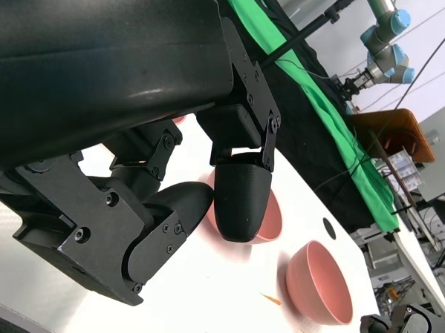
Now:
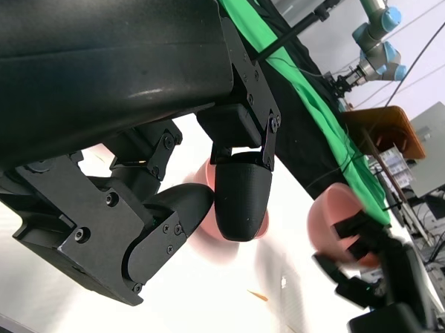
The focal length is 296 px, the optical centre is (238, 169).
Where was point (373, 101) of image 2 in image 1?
[381, 104]
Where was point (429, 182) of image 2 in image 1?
[438, 186]
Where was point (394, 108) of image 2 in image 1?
[403, 111]
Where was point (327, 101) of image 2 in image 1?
[335, 104]
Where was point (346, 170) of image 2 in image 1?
[354, 173]
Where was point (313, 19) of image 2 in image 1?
[322, 22]
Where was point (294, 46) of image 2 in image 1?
[302, 48]
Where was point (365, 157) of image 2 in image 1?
[373, 160]
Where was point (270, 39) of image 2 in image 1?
[279, 42]
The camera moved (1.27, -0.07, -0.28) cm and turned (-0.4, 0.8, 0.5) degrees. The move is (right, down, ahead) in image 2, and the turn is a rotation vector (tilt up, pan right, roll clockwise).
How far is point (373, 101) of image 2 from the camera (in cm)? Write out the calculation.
Match in image 1: (381, 104)
Lens distortion: small
With the camera's turn undone = (381, 104) rotated by (0.4, -0.8, -0.5) degrees = (376, 101)
Disparity in x = 376 − 373 = 3 px, too small to triangulate
Depth ≈ 183.5 cm
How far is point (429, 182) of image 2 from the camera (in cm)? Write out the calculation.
Match in image 1: (438, 186)
Lens distortion: small
With the camera's turn undone = (438, 186) rotated by (0.4, -0.8, -0.5) degrees = (432, 182)
Disparity in x = 432 − 429 = 3 px, too small to triangulate
Depth ≈ 136.9 cm
